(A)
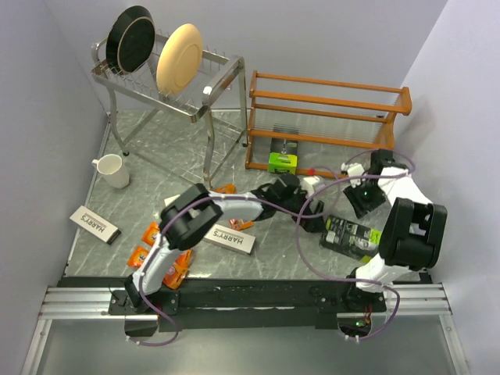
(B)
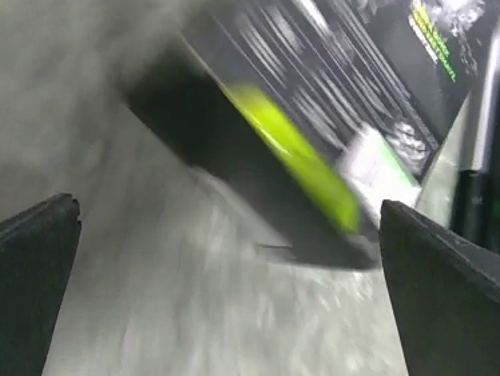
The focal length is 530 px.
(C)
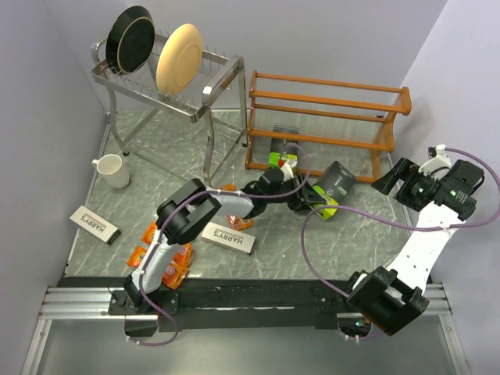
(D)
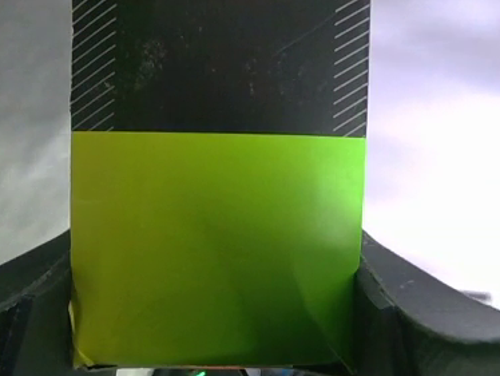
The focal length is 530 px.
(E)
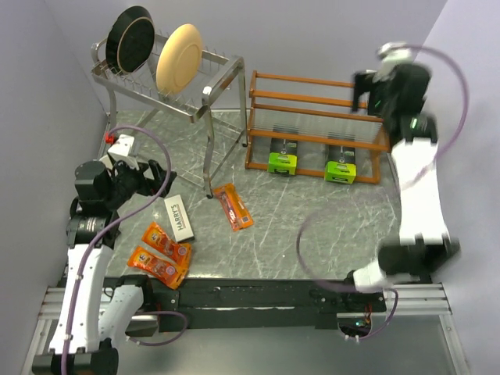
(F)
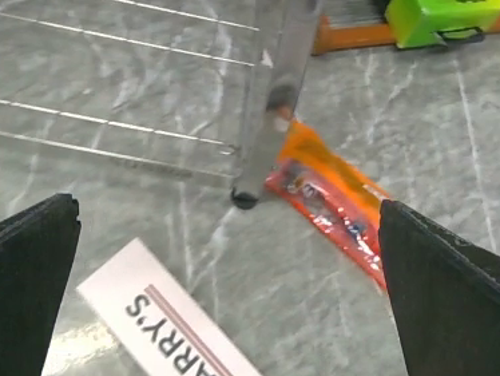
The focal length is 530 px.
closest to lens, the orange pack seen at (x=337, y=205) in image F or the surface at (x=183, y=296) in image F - The surface at (x=183, y=296) in image F.
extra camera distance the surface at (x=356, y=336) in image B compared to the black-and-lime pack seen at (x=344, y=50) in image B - 7.6 centimetres.
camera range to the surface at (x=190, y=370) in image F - 37.0 centimetres.
